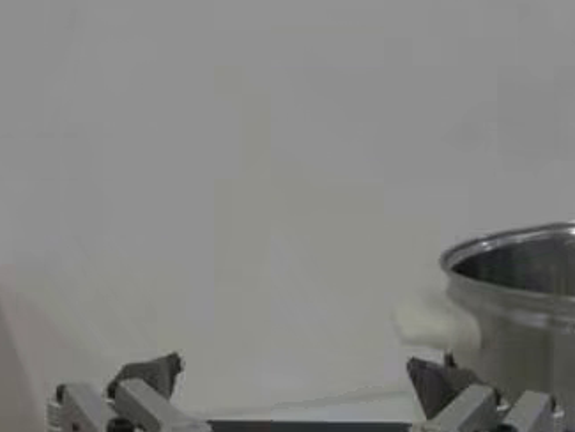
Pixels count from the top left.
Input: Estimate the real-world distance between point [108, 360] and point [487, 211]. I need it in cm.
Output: 48.2 cm
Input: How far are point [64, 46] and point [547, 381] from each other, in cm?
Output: 60.0 cm
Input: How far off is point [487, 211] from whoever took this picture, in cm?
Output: 68.2 cm
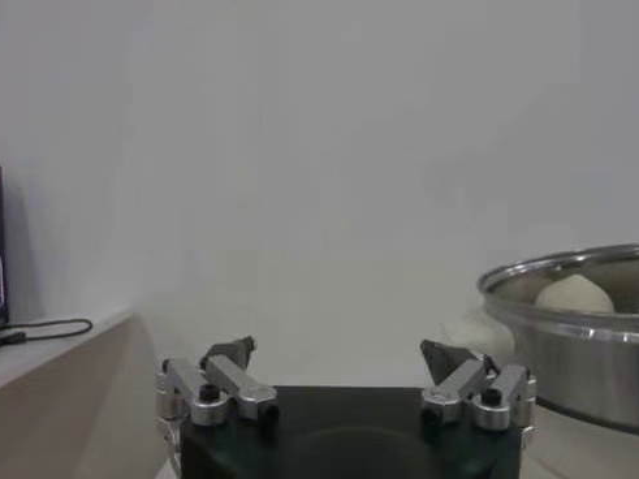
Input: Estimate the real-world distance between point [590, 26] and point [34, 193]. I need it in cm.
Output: 90.7 cm
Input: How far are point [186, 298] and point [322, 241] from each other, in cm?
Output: 23.8 cm
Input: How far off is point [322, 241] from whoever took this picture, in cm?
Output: 67.5 cm
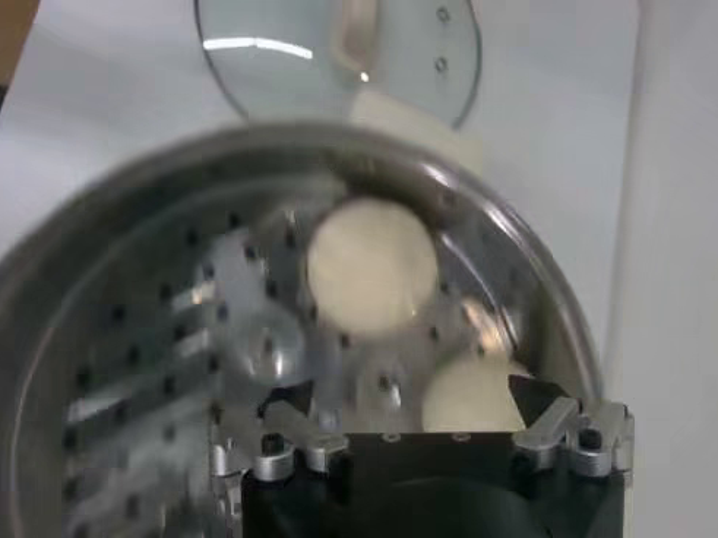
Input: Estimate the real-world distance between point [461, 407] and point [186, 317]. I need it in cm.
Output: 16.1 cm
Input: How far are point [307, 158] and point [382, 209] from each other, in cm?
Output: 5.2 cm
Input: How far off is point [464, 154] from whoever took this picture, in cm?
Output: 26.0 cm
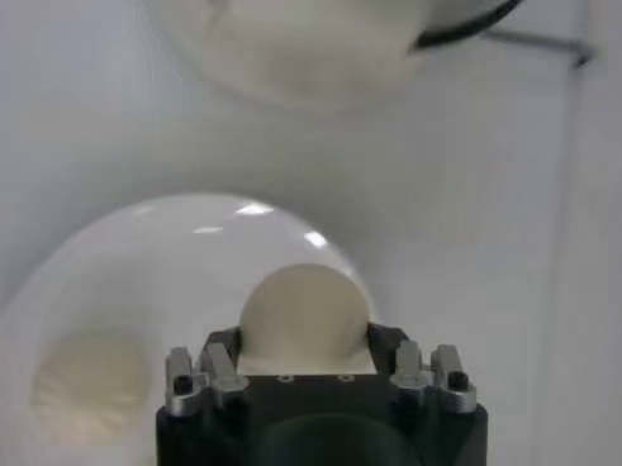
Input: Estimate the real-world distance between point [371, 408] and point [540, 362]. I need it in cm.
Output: 38.2 cm
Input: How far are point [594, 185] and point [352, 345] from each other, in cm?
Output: 39.1 cm
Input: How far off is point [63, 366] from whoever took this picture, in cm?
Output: 28.8 cm
